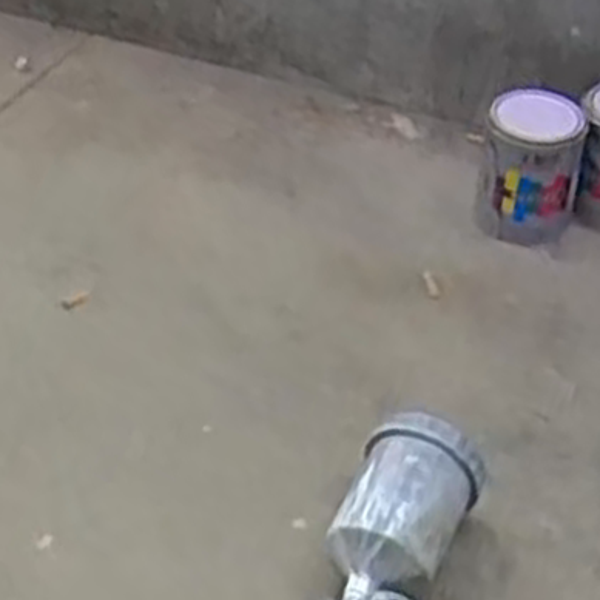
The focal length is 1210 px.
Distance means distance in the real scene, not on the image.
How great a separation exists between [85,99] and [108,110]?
38 millimetres

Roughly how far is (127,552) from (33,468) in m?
0.121

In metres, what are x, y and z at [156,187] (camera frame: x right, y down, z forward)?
(-0.151, -0.119, 1.272)

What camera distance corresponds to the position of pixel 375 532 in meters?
0.930

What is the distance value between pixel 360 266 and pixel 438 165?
27.0cm

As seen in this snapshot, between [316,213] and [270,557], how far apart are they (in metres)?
0.434

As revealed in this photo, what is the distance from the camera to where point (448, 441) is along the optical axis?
971 millimetres

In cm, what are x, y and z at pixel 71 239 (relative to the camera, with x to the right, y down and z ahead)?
(-23.7, -6.3, 125.4)

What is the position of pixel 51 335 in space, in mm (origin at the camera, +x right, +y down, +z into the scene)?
(-237, 33, 1162)

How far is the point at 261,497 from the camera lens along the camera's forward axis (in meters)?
1.056

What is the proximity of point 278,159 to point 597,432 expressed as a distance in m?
0.513

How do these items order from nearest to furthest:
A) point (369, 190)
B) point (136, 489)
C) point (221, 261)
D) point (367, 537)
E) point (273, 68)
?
point (367, 537)
point (136, 489)
point (221, 261)
point (369, 190)
point (273, 68)

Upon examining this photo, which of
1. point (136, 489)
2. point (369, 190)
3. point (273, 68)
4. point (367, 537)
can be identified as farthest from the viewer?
point (273, 68)

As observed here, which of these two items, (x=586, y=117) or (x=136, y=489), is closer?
(x=136, y=489)

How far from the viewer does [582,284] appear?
1273mm

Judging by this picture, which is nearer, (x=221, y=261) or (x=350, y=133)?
(x=221, y=261)

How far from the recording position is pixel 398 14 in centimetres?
144.3

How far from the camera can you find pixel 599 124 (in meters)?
1.262

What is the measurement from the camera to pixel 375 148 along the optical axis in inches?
57.95

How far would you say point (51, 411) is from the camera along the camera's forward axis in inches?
43.70

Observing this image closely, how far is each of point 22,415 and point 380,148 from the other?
22.93 inches

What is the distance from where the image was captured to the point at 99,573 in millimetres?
996
